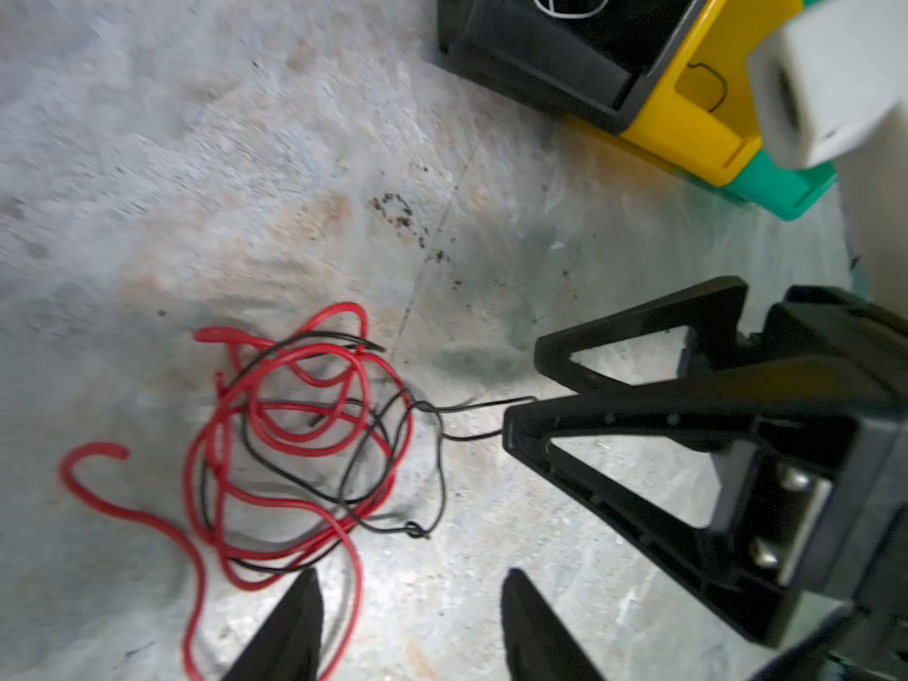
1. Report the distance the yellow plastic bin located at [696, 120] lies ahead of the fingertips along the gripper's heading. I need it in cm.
21.5 centimetres
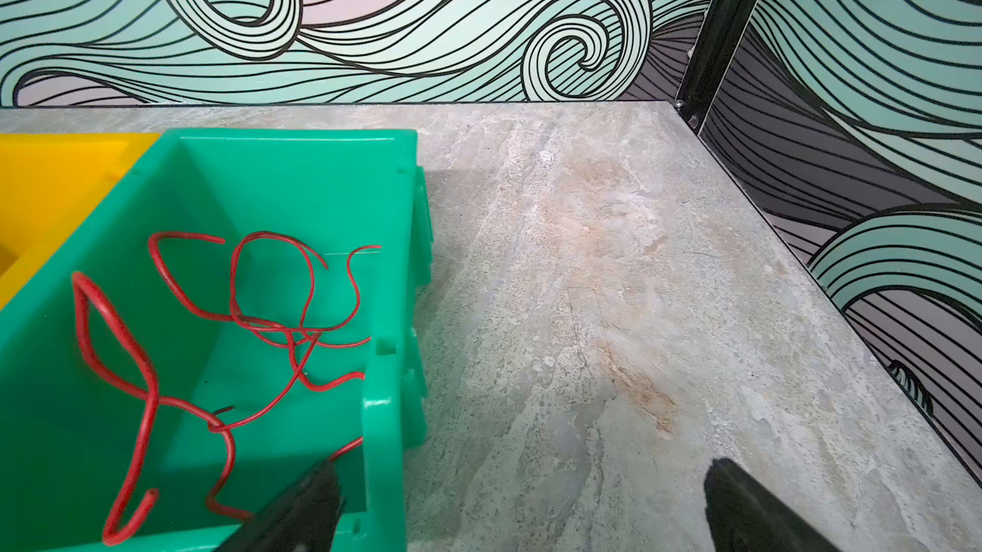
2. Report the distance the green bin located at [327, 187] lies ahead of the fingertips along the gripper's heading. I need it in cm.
13.9 centimetres
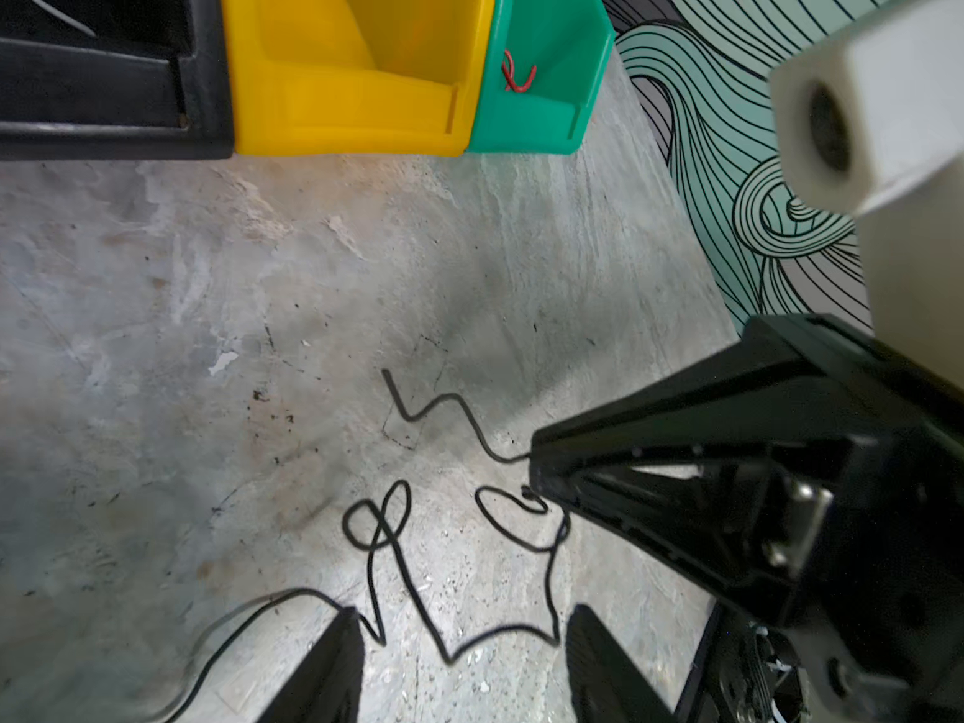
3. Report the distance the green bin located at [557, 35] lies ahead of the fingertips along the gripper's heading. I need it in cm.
28.2 centimetres
